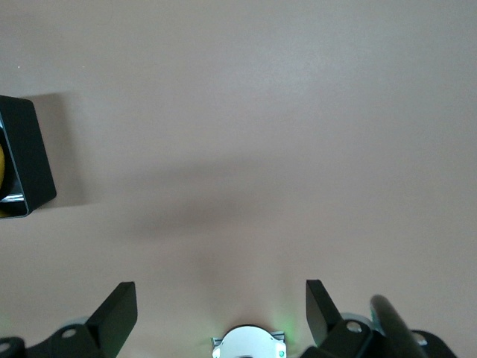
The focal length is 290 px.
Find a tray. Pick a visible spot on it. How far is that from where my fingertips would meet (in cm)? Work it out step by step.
Where the fingertips would meet: pixel (221, 285), depth ≈ 16.4 cm
Tray: pixel (26, 156), depth ≈ 56.8 cm
Forward = object depth - fingertip depth = 56.8 - 16.4 = 40.4 cm
Right of the fingertips ≈ -41.5 cm
Down from the fingertips ≈ -10.6 cm
Straight-line distance = sqrt(forward^2 + right^2 + down^2) = sqrt(40.4^2 + (-41.5)^2 + (-10.6)^2) = 58.9 cm
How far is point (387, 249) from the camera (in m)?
0.654
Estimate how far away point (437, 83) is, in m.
0.569
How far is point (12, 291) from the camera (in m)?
0.725
